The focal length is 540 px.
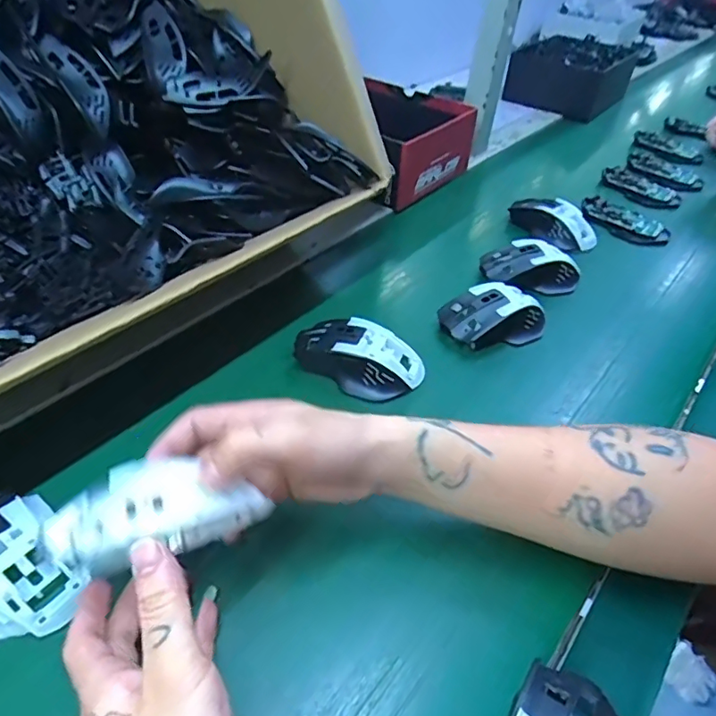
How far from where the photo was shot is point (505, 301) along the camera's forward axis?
0.516 meters

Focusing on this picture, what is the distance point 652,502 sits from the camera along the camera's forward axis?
30.3cm

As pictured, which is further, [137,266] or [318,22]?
[318,22]

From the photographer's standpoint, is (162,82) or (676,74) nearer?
(162,82)

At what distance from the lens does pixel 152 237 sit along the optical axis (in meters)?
0.434

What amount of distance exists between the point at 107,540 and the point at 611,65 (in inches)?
44.35

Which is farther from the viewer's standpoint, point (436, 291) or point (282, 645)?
point (436, 291)

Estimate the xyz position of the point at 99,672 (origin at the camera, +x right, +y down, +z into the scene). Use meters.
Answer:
(-0.115, 0.140, 0.240)

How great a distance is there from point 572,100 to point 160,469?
1.035 m

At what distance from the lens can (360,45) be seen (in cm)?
109.3

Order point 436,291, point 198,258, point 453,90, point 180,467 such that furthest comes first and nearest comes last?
point 453,90, point 436,291, point 198,258, point 180,467

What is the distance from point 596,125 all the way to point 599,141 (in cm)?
3.0

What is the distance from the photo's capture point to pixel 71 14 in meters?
0.436

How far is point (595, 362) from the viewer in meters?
0.518

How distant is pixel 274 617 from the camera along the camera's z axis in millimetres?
359

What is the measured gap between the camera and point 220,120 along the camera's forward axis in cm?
48.2

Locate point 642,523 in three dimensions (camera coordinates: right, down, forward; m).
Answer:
(0.161, 0.094, 0.305)

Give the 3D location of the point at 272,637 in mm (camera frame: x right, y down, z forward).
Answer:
(-55, 181, 350)

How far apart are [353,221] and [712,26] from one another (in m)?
1.799

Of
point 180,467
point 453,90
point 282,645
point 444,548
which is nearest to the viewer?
point 180,467

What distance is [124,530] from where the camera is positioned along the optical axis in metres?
0.267

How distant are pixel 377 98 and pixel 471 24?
0.223 meters

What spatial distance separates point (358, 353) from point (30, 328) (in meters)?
0.243
